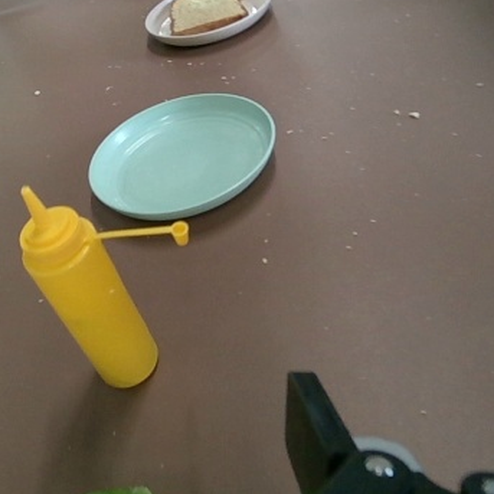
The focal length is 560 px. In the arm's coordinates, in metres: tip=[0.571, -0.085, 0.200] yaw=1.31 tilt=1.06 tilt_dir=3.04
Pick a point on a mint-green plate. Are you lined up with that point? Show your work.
Mint-green plate: pixel (192, 151)
Going straight down, the gripper lands: below the picture
Offset right in the picture ≈ -0.010 m
Offset up in the picture ≈ 0.397 m
Picture right, in the arm's axes = (cos(yaw), sin(yaw)) = (cos(1.31), sin(1.31)) = (0.258, 0.966)
Picture up, in the arm's axes = (-sin(yaw), cos(yaw)) = (-0.966, 0.258)
Move = offset right * picture right + offset up * picture up = -0.010 * (0.258, 0.966) + 0.397 * (-0.966, 0.258) = (-0.386, 0.093) m
Target = tip + move = (0.571, -0.085) + (-0.386, 0.093) = (0.185, 0.008) m
Length of the move = sqrt((-0.386)^2 + 0.093^2) = 0.397 m
Lined up (within 0.02 m)? 0.397 >= 0.02, so no
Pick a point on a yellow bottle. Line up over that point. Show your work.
Yellow bottle: pixel (66, 259)
Going straight down, the gripper lands: below the picture
Offset right in the picture ≈ -0.068 m
Offset up in the picture ≈ 0.137 m
Picture right, in the arm's axes = (cos(yaw), sin(yaw)) = (cos(1.31), sin(1.31)) = (0.258, 0.966)
Picture up, in the arm's axes = (-sin(yaw), cos(yaw)) = (-0.966, 0.258)
Move = offset right * picture right + offset up * picture up = -0.068 * (0.258, 0.966) + 0.137 * (-0.966, 0.258) = (-0.150, -0.030) m
Target = tip + move = (0.571, -0.085) + (-0.150, -0.030) = (0.421, -0.115) m
Length of the move = sqrt((-0.150)^2 + (-0.030)^2) = 0.153 m
Lined up already (within 0.02 m)? 0.153 >= 0.02, so no
